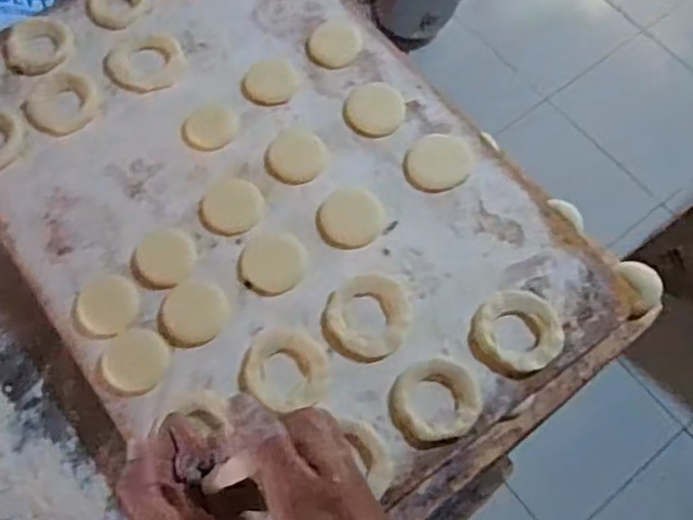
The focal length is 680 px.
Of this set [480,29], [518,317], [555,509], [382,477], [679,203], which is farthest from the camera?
[480,29]

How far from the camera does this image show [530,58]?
75.22 inches

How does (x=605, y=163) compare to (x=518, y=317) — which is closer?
(x=518, y=317)

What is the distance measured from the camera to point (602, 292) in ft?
1.976

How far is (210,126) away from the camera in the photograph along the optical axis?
0.632 meters

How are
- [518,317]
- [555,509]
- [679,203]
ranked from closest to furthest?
[518,317] → [555,509] → [679,203]

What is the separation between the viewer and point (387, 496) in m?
0.518

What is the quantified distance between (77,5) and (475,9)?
4.666 ft

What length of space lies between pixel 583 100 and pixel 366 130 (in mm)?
1383

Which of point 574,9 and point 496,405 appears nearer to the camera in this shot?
point 496,405

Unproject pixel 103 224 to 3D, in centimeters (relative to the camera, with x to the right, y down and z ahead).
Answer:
(-21.6, -3.2, 58.7)

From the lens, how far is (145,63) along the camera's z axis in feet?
2.118

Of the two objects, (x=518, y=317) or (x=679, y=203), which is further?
(x=679, y=203)

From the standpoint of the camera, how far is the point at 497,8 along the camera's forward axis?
6.346 ft

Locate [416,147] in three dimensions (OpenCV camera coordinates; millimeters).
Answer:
(62, -103, 639)

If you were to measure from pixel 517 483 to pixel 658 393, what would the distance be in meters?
0.389

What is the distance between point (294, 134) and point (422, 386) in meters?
0.256

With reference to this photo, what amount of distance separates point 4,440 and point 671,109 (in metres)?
1.839

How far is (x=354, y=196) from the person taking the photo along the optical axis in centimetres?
61.6

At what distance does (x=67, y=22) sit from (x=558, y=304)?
0.539 m

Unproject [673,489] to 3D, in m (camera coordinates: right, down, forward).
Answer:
(0.682, 0.485, 1.506)

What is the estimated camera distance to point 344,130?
25.21 inches

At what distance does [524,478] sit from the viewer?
4.716ft
